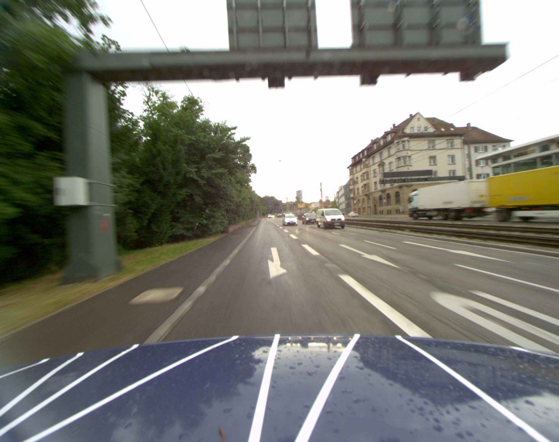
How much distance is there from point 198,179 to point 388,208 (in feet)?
165

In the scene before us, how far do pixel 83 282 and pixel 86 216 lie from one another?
1.53 metres

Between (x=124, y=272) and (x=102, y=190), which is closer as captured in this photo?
(x=102, y=190)

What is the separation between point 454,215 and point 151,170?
28.0 metres

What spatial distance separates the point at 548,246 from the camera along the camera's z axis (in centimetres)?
901

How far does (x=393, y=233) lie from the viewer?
16.2 metres

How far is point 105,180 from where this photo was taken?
6.22 m

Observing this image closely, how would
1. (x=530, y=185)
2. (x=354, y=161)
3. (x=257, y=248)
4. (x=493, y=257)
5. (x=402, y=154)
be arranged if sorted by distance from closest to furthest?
(x=493, y=257)
(x=257, y=248)
(x=530, y=185)
(x=402, y=154)
(x=354, y=161)

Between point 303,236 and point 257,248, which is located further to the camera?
point 303,236

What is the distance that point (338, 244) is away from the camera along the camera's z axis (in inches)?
493

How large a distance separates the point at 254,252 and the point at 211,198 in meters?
9.55

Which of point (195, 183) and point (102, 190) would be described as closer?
point (102, 190)

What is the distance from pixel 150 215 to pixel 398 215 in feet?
165

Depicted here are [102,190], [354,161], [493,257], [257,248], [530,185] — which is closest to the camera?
[102,190]

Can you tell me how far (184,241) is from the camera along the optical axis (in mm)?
15812

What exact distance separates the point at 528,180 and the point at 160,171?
83.0 ft

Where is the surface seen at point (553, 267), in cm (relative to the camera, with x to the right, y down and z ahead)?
(748, 128, 654)

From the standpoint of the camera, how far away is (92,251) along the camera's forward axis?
5.67m

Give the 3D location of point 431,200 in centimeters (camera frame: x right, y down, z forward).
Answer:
(1789, -245, 2800)

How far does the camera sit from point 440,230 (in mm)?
16261

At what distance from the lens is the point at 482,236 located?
12125mm

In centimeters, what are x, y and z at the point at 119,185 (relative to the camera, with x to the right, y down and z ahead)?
(-520, -115, 759)

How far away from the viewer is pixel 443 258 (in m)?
8.16
